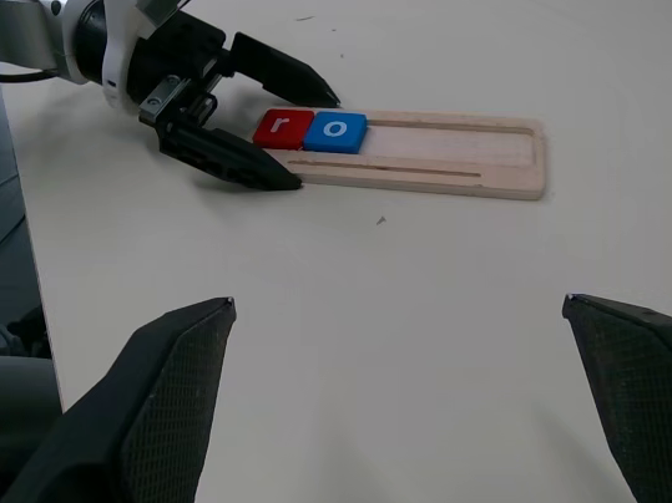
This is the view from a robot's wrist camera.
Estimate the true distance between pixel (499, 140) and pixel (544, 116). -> About 35 millimetres
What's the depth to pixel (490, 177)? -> About 252 millimetres
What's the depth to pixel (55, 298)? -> About 244 millimetres
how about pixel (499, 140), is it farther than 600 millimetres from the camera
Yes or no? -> No
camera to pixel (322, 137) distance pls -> About 282 millimetres
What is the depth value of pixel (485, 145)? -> About 274 millimetres
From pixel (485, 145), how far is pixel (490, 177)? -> About 31 millimetres
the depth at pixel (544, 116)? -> About 285 millimetres
